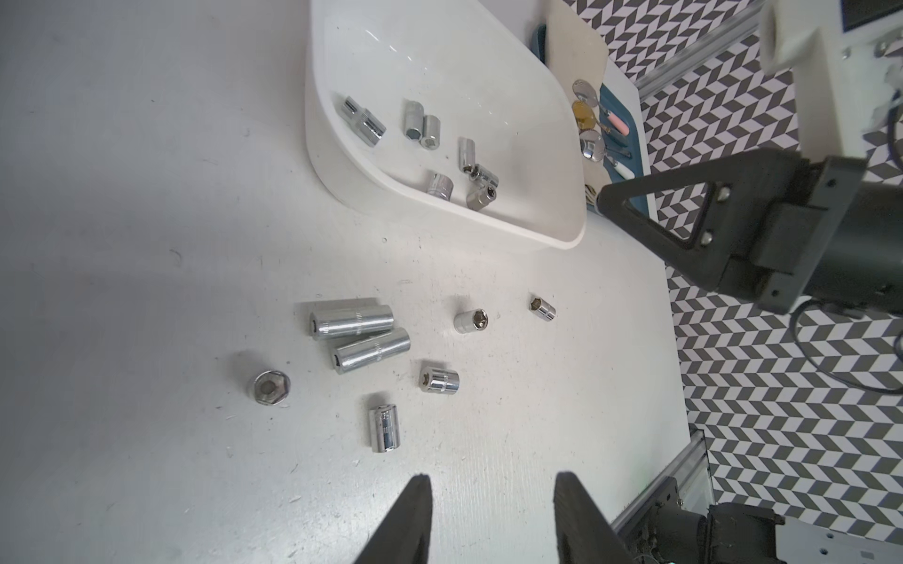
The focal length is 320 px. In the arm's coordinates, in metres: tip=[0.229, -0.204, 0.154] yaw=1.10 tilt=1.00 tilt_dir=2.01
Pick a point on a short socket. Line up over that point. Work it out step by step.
Short socket: at (471, 322)
Spot straight below the gripper: (318, 430)
Offset right in the image ≈ 0.105 m
Offset up in the image ≈ 0.070 m
Image right, in the arm's axes = (cos(yaw), sin(yaw)) = (cos(1.10), sin(1.10)) = (0.454, 0.891)
Image up, in the arm's axes = (-sin(yaw), cos(yaw)) = (-0.891, 0.454)
Move = offset right · image right + offset up · image up = 0.105 · (0.454, 0.891) + 0.070 · (-0.891, 0.454) = (-0.015, 0.125) m
Goal = tip + move = (0.229, -0.204) + (-0.015, 0.125) = (0.214, -0.079) m
Length of the move = √((-0.015)² + 0.125²) = 0.126 m
Lined up to begin with (within 0.02 m)? 0.126 ≥ 0.02, so no
